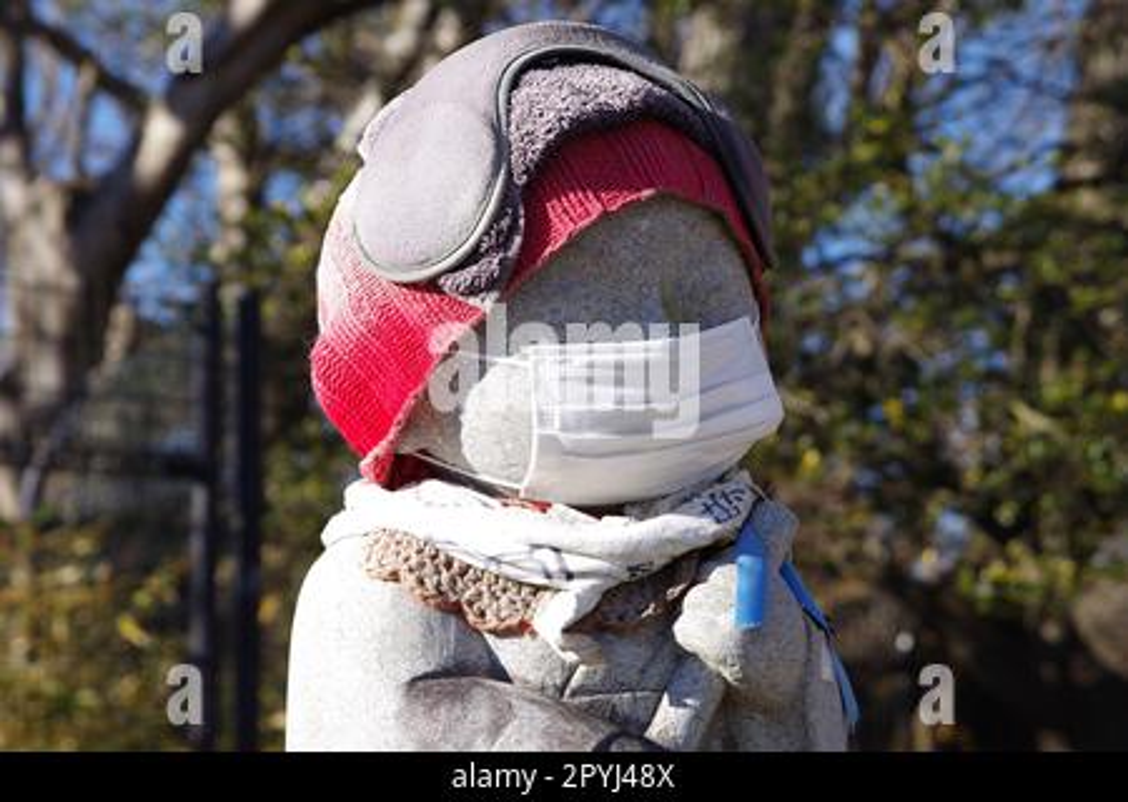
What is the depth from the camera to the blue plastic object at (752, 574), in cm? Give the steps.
Opposite edges: (751, 521), (751, 628)
Actual span across the line of sight ~ 14.2 cm
Span in pixels = 628 - 521 = 107 px
Focal length ~ 1800 px
Depth = focal length * actual span / span in pixels = 1800 * 14.2 / 107 = 238.9 cm
